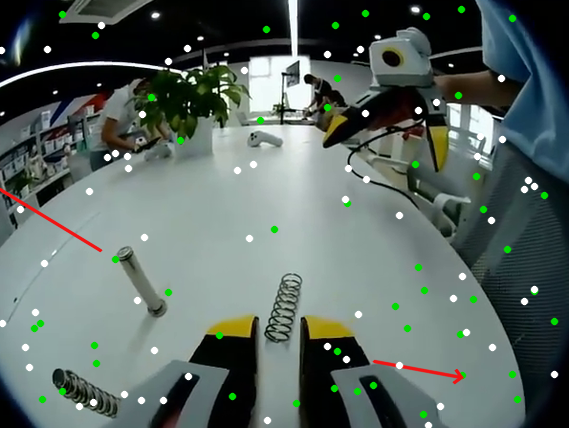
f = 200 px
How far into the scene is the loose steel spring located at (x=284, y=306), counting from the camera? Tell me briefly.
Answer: Close to 13.4 cm.
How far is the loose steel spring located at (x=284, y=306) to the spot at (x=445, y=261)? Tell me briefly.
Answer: About 17.9 cm, straight-line.
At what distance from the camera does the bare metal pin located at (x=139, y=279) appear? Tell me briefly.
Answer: Approximately 10.2 cm.
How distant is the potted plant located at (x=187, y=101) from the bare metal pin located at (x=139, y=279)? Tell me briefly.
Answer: Around 56.4 cm.
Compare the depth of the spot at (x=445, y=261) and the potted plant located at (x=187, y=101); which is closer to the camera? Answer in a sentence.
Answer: Pretty sure it's the spot at (x=445, y=261).
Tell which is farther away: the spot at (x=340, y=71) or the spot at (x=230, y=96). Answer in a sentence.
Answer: I think the spot at (x=340, y=71).
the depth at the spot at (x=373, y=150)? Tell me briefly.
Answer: 430.7 cm, roughly.
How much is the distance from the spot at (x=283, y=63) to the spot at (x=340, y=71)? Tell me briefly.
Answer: Around 151.3 cm, point to point.
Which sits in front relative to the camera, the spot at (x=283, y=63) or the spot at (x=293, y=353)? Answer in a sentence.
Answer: The spot at (x=293, y=353) is nearer the lens.
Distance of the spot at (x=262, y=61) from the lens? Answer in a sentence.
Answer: It's about 431.3 cm away.
